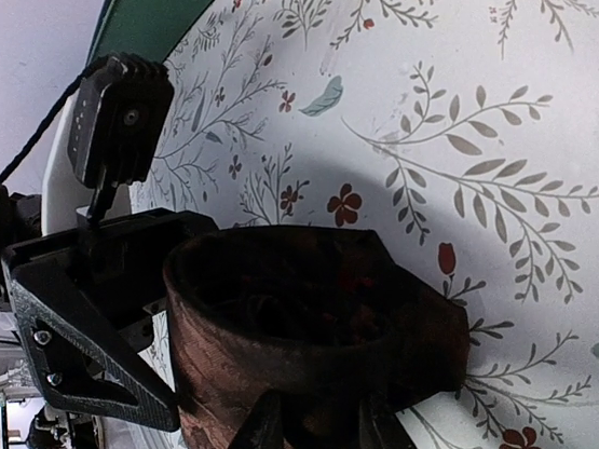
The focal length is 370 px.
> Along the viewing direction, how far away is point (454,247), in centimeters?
10.4 cm, roughly.
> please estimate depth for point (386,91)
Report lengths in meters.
Roughly 0.127 m.
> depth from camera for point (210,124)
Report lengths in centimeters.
It's 24.6 cm away.
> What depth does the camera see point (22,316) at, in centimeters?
It's 11.0 cm away.
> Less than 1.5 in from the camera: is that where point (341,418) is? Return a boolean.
False
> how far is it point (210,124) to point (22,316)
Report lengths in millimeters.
177 mm
